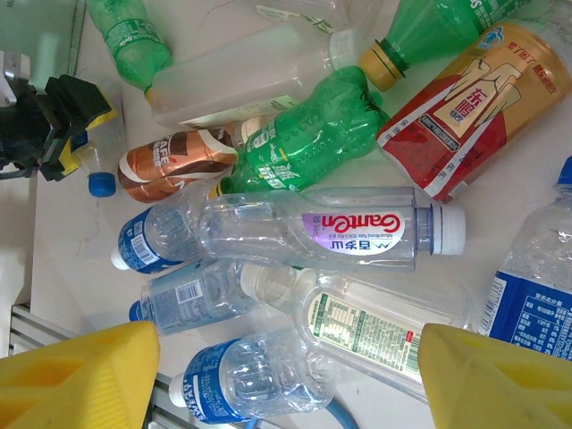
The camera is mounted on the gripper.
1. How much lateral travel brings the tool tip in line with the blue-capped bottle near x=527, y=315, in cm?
Right by 11.6 centimetres.
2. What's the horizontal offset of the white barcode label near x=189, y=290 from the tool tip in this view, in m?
Left by 0.084 metres.
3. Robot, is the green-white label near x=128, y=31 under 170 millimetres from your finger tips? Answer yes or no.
No.
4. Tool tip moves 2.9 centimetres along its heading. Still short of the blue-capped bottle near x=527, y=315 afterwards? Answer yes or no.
Yes.
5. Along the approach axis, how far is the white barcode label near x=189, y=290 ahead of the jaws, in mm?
169 millimetres.
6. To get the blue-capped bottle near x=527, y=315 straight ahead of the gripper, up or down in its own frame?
Down.
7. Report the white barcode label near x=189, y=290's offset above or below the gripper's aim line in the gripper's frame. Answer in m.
Down by 0.121 metres.
